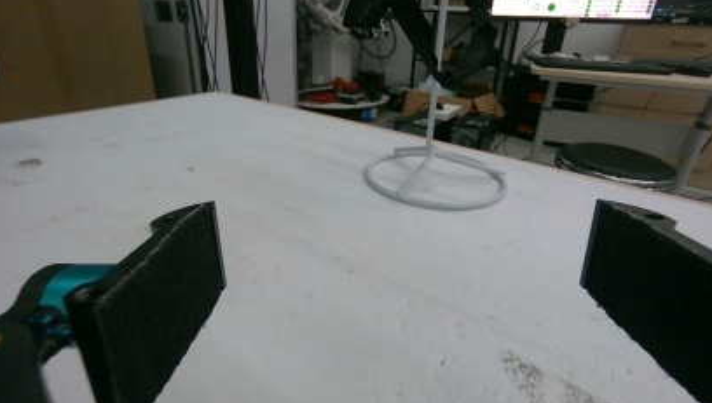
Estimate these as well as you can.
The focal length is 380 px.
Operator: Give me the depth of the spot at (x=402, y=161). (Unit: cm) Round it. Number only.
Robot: 41
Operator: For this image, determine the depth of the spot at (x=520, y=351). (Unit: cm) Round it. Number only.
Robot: 18
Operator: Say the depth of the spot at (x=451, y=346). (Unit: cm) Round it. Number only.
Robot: 19
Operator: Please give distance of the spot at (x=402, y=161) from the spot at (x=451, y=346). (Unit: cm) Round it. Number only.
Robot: 26
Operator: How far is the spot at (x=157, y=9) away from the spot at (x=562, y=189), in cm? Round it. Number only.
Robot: 245
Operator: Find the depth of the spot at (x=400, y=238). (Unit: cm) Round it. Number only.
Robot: 27
